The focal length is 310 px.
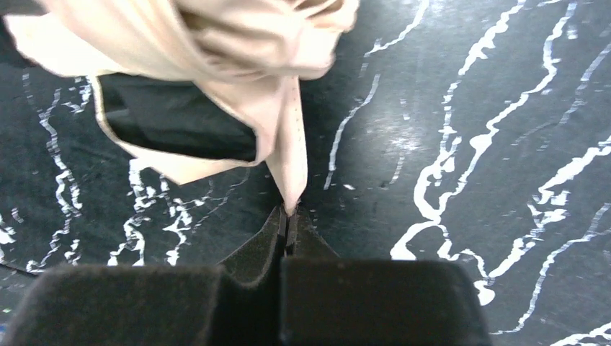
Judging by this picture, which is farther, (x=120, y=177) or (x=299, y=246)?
(x=120, y=177)

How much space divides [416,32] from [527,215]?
0.319 feet

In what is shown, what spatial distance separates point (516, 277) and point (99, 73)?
0.210 metres

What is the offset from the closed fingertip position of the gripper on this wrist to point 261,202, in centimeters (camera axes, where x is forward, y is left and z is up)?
(0.1, 1.3, 0.5)

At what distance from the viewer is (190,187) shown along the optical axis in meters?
0.150

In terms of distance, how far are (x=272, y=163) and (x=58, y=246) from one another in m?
0.143

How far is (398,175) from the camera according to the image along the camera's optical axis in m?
0.137

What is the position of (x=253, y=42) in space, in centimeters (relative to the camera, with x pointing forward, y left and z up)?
(7.1, 1.2, 3.1)

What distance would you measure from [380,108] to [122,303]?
0.112 meters

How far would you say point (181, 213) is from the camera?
157mm

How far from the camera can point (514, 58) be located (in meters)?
0.111

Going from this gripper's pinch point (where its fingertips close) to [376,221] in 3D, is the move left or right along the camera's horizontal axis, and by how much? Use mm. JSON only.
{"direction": "right", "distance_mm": 42}

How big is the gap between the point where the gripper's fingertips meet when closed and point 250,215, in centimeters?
2.0

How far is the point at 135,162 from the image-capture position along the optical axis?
0.478ft

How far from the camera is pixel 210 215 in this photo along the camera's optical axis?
0.515 feet

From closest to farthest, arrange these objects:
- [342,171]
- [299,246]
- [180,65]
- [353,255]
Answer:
[180,65]
[299,246]
[342,171]
[353,255]

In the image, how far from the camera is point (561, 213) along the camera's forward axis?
139mm

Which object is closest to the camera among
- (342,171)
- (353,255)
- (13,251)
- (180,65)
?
(180,65)

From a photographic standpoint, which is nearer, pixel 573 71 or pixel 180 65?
pixel 180 65

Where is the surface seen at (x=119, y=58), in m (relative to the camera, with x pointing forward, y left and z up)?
(0.073, 0.044, 0.028)

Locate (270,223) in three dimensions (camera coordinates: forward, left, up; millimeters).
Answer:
(117, 13, -18)

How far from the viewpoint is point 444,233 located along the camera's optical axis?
0.149m

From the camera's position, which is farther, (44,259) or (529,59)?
(44,259)

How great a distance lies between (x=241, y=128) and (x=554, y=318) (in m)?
0.195

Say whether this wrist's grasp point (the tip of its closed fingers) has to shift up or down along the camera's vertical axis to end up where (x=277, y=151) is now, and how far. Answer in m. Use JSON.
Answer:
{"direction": "up", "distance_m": 0.028}

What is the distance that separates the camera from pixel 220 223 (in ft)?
0.521

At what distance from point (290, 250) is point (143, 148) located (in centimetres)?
6.9
